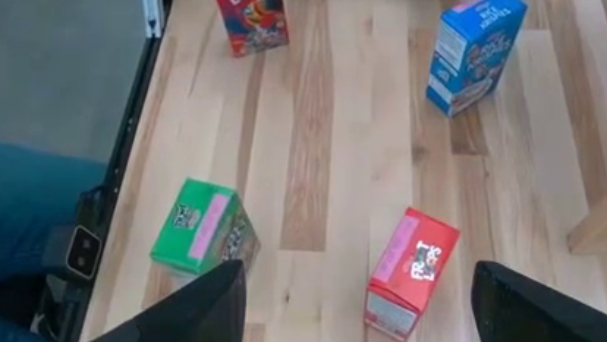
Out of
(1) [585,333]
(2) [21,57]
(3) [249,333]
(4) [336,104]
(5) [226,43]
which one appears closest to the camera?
(1) [585,333]

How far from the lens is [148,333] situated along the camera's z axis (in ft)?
0.224

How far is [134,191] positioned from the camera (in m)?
0.533

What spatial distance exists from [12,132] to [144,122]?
4.719 ft

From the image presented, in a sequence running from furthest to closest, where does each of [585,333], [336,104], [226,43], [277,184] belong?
[226,43]
[336,104]
[277,184]
[585,333]

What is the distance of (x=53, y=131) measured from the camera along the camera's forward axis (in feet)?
5.640

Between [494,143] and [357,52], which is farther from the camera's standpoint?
[357,52]

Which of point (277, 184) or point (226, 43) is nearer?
point (277, 184)

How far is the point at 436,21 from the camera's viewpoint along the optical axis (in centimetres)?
62.4

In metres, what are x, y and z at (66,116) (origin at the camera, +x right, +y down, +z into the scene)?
(-0.860, -0.195, 1.750)

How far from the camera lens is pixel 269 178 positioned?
0.525m

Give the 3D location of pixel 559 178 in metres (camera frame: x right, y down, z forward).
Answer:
(0.272, 0.008, 0.491)

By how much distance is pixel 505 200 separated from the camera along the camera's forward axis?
1.585 feet

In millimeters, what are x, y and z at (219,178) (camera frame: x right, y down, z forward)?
(-93, 9, 531)

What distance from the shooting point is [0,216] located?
619 mm

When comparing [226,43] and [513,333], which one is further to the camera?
[226,43]

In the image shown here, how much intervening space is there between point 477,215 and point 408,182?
0.078 meters

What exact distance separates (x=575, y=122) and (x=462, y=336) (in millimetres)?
283

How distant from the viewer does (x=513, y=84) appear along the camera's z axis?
1.838 feet

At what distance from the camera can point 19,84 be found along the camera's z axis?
6.093ft

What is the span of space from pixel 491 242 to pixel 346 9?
14.52 inches

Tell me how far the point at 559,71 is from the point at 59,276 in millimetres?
597

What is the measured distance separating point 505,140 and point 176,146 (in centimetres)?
37.5
